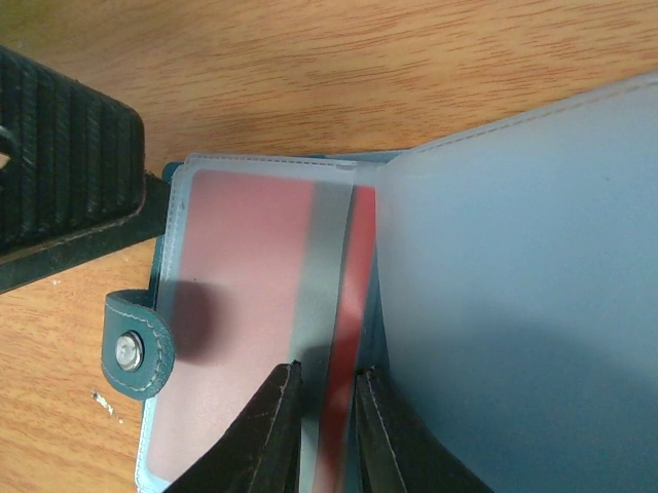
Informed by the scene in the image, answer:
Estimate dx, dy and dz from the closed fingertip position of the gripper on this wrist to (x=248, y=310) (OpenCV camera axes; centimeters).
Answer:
(-2.0, -1.7, 0.6)

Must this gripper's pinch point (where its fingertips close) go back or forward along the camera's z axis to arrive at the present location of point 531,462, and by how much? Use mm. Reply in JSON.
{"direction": "back", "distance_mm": 20}

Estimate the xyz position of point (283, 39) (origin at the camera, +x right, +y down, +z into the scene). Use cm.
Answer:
(-1.3, -6.0, 11.9)

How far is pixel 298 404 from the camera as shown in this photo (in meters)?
0.086

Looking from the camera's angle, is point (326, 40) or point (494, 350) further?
point (326, 40)

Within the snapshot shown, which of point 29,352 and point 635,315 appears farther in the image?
point 29,352

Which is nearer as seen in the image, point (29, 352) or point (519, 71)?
point (519, 71)

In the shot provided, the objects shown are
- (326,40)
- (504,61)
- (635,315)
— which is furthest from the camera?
(326,40)

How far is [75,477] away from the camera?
0.144 metres

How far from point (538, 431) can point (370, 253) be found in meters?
0.047

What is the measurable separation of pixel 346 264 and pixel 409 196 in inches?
0.81

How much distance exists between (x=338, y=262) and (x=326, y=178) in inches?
0.79

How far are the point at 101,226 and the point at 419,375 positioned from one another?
0.217ft

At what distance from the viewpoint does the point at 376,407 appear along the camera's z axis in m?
0.071

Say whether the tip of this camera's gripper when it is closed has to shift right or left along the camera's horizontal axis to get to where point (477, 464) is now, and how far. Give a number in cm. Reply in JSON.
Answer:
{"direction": "right", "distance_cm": 2.9}

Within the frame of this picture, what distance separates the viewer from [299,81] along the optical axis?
115mm

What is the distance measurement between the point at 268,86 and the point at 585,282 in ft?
0.314

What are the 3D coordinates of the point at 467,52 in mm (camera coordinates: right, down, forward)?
(33, -45, 95)

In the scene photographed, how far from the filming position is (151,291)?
0.116 metres

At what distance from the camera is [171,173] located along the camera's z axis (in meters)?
0.124

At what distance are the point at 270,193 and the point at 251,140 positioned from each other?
0.093 feet

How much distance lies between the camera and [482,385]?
0.079 metres

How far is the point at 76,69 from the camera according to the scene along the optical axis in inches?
6.38

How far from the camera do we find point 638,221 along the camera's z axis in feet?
0.239

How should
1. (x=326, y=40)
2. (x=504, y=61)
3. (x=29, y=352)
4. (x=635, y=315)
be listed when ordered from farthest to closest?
(x=29, y=352), (x=326, y=40), (x=504, y=61), (x=635, y=315)

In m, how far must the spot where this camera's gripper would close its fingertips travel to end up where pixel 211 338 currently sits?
0.033

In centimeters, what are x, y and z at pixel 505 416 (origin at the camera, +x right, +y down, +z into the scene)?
(3.4, 3.3, 7.7)
